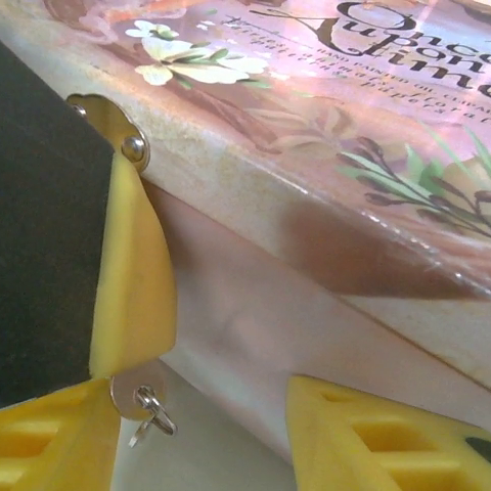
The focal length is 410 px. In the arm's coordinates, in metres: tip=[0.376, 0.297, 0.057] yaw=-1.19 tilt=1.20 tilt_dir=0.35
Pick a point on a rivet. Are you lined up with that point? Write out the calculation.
Rivet: pixel (134, 148)
Going straight down, the gripper lands at: (192, 456)
Error right in the picture ~ -0.017 m
Error up in the picture ~ 0.033 m
Picture right, in the arm's axes = (cos(yaw), sin(yaw)) = (cos(-1.19), sin(-1.19)) = (0.372, -0.928)
Picture up, in the arm's axes = (-sin(yaw), cos(yaw)) = (0.928, 0.372)
Move = error right * picture right + error up * picture up = -0.017 * (0.372, -0.928) + 0.033 * (0.928, 0.372) = (0.024, 0.028) m
Target = tip + move = (0.376, 0.297) + (0.024, 0.028) = (0.400, 0.325) m
Length of the move = sqrt(0.024**2 + 0.028**2) = 0.037 m
Lined up (within 0.02 m)? 0.037 >= 0.02, so no
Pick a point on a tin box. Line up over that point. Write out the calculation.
Tin box: pixel (328, 112)
Going straight down, the gripper lands at: (192, 456)
Error right in the picture ~ 0.023 m
Error up in the picture ~ 0.040 m
Picture right, in the arm's axes = (cos(yaw), sin(yaw)) = (cos(-1.19), sin(-1.19)) = (0.372, -0.928)
Picture up, in the arm's axes = (-sin(yaw), cos(yaw)) = (0.928, 0.372)
Move = error right * picture right + error up * picture up = 0.023 * (0.372, -0.928) + 0.040 * (0.928, 0.372) = (0.046, -0.006) m
Target = tip + move = (0.376, 0.297) + (0.046, -0.006) = (0.422, 0.291) m
Length of the move = sqrt(0.046**2 + (-0.006)**2) = 0.046 m
Lined up before moving (within 0.02 m)? 0.046 >= 0.02, so no
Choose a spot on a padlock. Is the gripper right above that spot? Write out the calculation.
Padlock: pixel (136, 397)
Going straight down, the gripper lands at: (192, 456)
Error right in the picture ~ -0.016 m
Error up in the picture ~ -0.001 m
Picture right, in the arm's axes = (cos(yaw), sin(yaw)) = (cos(-1.19), sin(-1.19)) = (0.372, -0.928)
Picture up, in the arm's axes = (-sin(yaw), cos(yaw)) = (0.928, 0.372)
Move = error right * picture right + error up * picture up = -0.016 * (0.372, -0.928) + (-0.001) * (0.928, 0.372) = (-0.007, 0.014) m
Target = tip + move = (0.376, 0.297) + (-0.007, 0.014) = (0.369, 0.311) m
Length of the move = sqrt((-0.007)**2 + 0.014**2) = 0.016 m
Lined up (within 0.02 m)? 0.016 < 0.02, so yes
